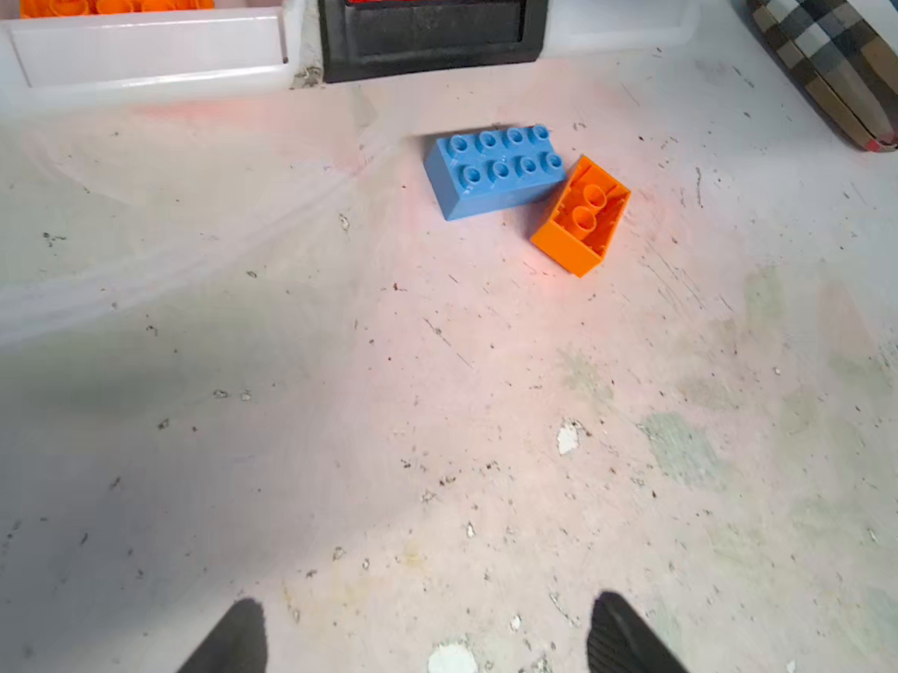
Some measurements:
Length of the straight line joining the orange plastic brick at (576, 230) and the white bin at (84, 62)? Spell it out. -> Twenty-one centimetres.
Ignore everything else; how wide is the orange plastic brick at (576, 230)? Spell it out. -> Three centimetres.
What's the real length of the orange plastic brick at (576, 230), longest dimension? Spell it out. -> Five centimetres.
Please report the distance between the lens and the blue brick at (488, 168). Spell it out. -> Twenty-five centimetres.
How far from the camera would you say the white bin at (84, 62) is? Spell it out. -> Eighteen centimetres.
